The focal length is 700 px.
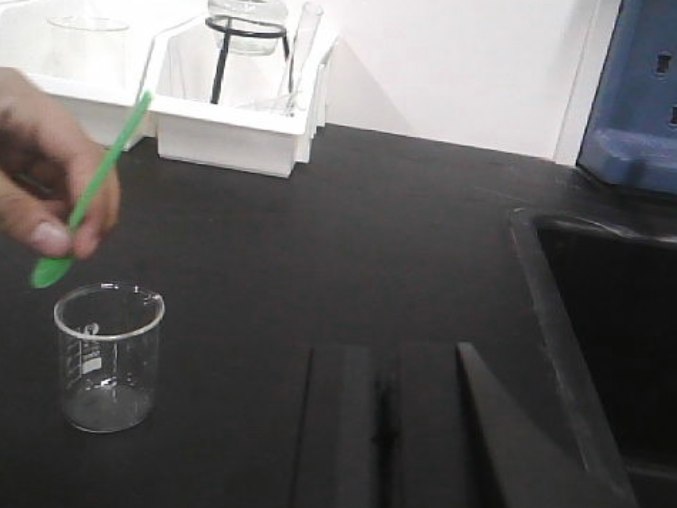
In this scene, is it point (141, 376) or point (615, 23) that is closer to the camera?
point (141, 376)

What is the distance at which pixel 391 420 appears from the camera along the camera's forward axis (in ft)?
0.33

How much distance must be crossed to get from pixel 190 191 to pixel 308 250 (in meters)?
0.13

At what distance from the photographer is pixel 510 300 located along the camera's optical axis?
537mm

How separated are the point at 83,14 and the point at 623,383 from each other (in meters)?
0.71

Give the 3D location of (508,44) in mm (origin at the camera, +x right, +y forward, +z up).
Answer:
(201, 815, 248)

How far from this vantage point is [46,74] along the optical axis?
2.332ft

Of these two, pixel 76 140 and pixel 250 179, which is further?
pixel 250 179

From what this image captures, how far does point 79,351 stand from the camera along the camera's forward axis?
33.7cm

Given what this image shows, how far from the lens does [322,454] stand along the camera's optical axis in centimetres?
9.1

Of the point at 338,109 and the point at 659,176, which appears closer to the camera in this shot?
the point at 659,176

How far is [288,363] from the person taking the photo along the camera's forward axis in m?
0.43

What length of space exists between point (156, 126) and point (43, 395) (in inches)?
13.71

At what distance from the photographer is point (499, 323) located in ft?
1.66

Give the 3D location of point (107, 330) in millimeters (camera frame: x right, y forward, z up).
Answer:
(-118, 376, -39)

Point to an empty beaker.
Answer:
(107, 356)

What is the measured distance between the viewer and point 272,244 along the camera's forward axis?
0.56 metres

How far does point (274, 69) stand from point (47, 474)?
0.50 metres
